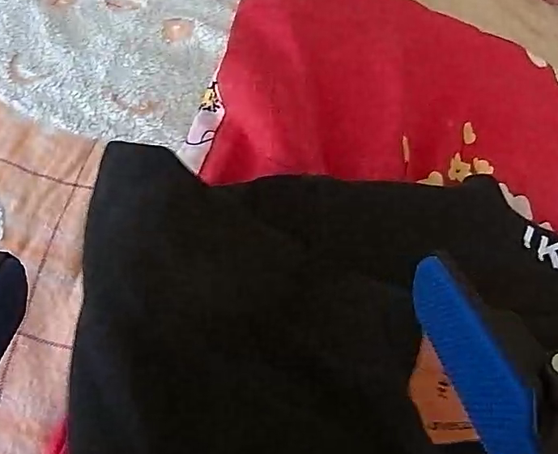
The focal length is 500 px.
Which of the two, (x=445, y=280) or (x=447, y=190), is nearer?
(x=445, y=280)

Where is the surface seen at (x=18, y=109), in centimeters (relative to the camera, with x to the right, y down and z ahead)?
(-14.4, -6.1, 24.2)

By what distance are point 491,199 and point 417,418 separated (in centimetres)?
16.4

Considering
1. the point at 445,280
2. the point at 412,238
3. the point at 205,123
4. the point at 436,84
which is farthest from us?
the point at 436,84

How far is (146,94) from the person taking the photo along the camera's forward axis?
0.279 metres

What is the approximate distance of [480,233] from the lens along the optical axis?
0.276 metres

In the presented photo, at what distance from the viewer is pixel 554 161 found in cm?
37.6

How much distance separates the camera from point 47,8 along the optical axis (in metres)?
0.292

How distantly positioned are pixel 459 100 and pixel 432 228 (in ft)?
0.500

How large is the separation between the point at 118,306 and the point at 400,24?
0.341 metres

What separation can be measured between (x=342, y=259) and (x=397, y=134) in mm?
109

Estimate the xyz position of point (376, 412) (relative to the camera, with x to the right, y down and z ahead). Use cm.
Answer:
(3.8, 7.1, 17.9)

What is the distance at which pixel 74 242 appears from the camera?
0.709 ft

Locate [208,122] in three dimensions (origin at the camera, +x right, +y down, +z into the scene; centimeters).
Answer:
(-4.0, -6.0, 27.9)

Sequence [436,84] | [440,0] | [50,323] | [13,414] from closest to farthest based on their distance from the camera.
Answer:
[13,414], [50,323], [436,84], [440,0]

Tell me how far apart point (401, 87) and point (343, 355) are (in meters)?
0.207

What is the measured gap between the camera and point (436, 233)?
10.28 inches

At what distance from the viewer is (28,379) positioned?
17.7 centimetres

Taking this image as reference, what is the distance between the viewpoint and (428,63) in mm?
372

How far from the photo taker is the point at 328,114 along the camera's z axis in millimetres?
287

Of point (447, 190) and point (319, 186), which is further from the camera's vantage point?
point (447, 190)

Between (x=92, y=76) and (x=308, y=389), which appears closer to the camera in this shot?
(x=308, y=389)

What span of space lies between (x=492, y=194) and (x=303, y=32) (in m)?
0.164
